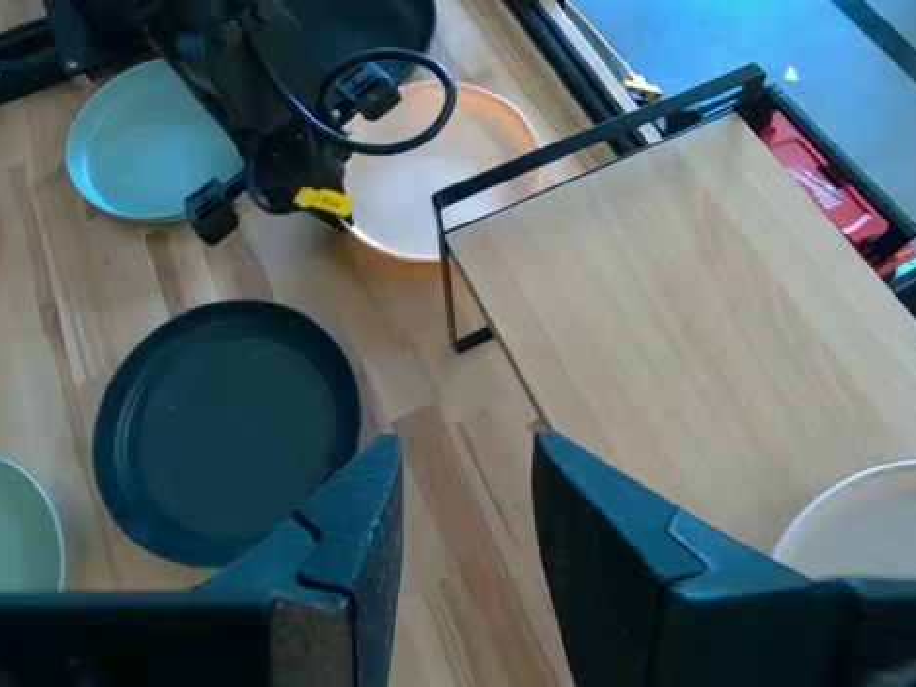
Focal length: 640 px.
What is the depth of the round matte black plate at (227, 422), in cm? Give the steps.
Physical span: about 19.7 cm
Opposite edges: (117, 520), (321, 330)
Span in the image = sqrt((321 - 117)^2 + (520 - 330)^2) = 279 px
Depth = focal length * physical span / span in the image = 640 * 19.7 / 279 = 45.2 cm
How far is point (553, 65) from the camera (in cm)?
59.8
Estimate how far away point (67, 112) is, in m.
0.624
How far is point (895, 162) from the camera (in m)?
1.527
